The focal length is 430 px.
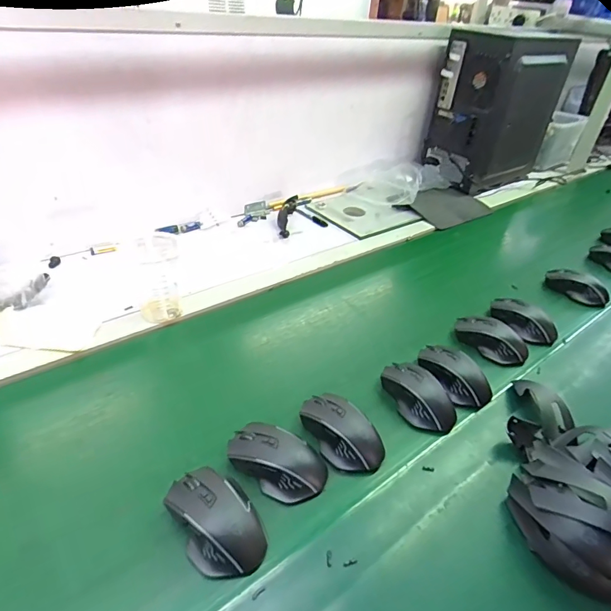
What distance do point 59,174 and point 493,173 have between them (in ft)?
3.864

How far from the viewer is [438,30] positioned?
1.086 meters

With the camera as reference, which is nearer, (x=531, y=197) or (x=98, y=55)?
(x=98, y=55)

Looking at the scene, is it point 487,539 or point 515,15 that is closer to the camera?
point 487,539

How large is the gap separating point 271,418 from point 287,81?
0.711m

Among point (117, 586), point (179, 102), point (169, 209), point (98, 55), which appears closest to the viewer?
point (117, 586)

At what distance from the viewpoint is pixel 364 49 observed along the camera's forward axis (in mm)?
966

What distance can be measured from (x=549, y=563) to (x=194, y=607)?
345 mm

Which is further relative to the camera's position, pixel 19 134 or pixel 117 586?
pixel 19 134

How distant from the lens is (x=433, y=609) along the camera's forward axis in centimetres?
39.8

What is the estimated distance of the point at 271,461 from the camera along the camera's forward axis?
0.471m

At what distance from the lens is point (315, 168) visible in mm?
1107

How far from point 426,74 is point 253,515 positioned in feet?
3.798

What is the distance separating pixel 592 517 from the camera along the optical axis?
40.7cm

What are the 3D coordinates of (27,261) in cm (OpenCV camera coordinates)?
(-50.7, -8.0, 78.4)

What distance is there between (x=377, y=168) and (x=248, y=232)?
1.535 feet

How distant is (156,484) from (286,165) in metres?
0.805

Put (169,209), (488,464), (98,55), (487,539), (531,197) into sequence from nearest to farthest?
(487,539)
(488,464)
(98,55)
(169,209)
(531,197)

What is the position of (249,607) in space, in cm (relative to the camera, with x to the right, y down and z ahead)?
(-5.0, 27.0, 38.6)

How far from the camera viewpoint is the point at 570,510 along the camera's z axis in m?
0.419

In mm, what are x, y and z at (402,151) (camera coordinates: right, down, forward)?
(288, -460, 1285)

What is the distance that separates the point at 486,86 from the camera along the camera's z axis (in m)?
1.095

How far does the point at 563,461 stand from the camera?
0.474 meters
